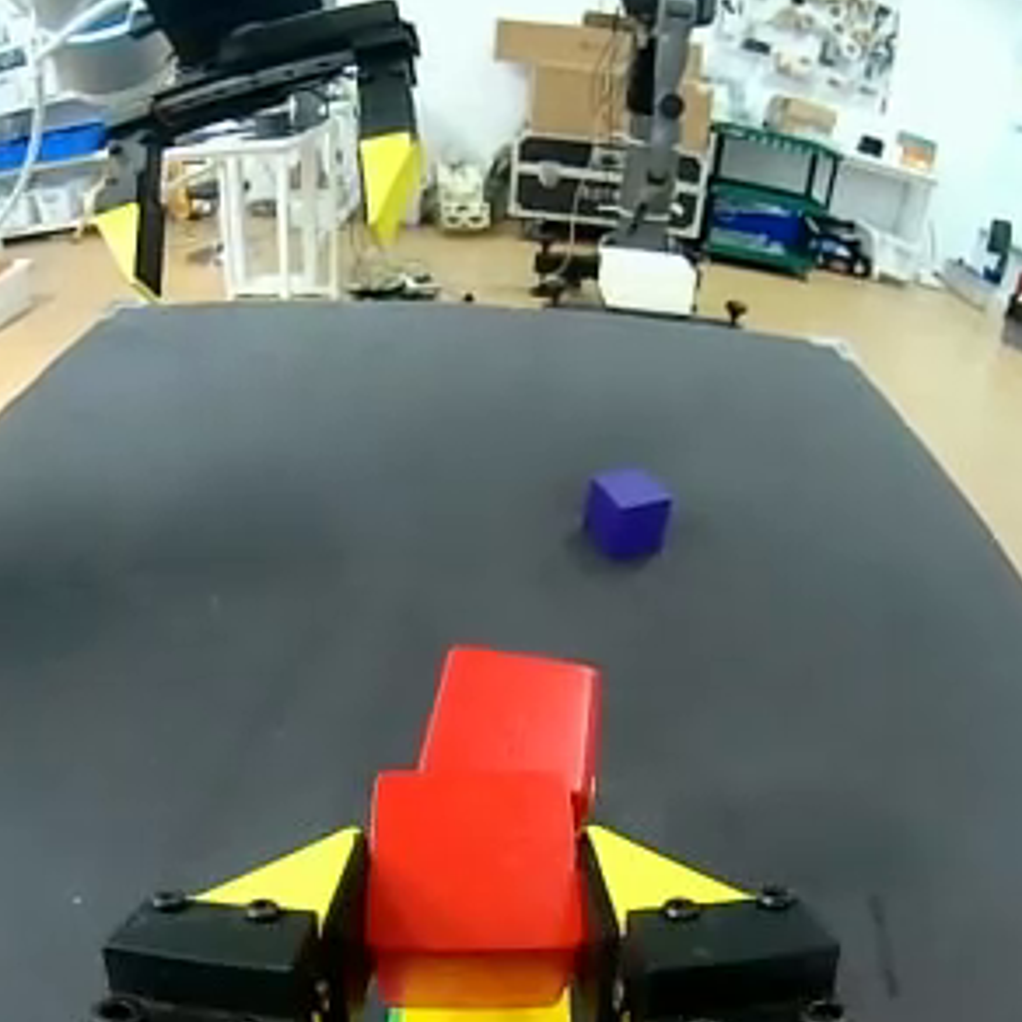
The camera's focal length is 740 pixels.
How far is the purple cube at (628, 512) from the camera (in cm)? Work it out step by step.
Actual span ≈ 4.3 cm
Endpoints: (628, 470), (628, 558)
Apparent span = 558 - 470 = 88 px
Distance = focal length · actual span / apparent span = 740 · 4.3 / 88 = 36.2 cm
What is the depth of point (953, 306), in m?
3.632
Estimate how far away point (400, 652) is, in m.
0.301
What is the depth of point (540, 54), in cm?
305.7
